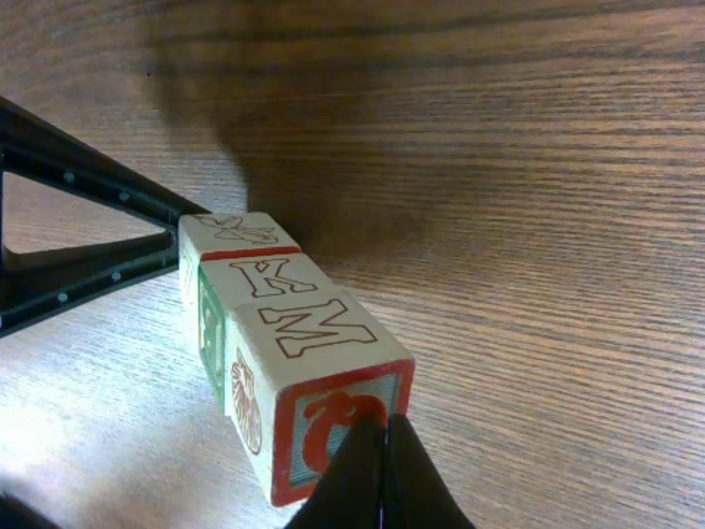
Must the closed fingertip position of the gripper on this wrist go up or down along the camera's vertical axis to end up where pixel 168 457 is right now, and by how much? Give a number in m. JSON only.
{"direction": "down", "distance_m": 0.067}

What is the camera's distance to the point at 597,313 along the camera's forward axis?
0.388 feet

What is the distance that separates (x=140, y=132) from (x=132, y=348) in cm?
10.9

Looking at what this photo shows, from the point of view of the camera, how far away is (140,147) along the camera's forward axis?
0.634ft

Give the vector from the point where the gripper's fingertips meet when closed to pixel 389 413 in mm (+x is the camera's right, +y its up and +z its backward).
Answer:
(3, 5, -1)

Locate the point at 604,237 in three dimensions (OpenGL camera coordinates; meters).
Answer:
(0.061, 0.007, -0.112)

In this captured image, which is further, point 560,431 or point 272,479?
point 560,431

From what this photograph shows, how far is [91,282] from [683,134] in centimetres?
16.0

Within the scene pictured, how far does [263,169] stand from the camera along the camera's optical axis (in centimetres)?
16.3

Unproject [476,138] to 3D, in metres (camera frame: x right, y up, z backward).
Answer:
(0.032, 0.033, -0.122)

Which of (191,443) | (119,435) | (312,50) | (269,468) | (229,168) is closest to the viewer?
(269,468)

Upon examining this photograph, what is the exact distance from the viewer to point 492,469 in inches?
5.86

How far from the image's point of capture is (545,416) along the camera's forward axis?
13.4 centimetres

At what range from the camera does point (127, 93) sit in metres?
0.19

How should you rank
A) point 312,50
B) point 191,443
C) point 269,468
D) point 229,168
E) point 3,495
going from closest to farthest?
point 269,468 → point 312,50 → point 229,168 → point 191,443 → point 3,495

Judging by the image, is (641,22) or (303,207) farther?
(303,207)

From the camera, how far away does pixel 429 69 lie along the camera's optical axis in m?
0.12

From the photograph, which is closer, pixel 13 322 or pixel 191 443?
pixel 13 322

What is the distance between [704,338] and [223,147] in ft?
0.50

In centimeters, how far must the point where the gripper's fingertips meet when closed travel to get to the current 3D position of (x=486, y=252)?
6.0

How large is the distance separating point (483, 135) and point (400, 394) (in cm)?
6.9

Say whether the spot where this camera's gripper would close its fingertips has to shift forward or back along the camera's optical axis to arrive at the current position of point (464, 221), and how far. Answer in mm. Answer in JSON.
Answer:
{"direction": "forward", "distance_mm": 35}

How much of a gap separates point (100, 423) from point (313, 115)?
238 millimetres

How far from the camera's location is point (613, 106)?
0.10 metres

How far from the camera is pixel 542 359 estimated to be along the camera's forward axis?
12.9 centimetres

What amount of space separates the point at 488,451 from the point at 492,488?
0.046 ft

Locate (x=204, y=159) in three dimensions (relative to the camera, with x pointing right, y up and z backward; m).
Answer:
(-0.053, 0.038, -0.176)
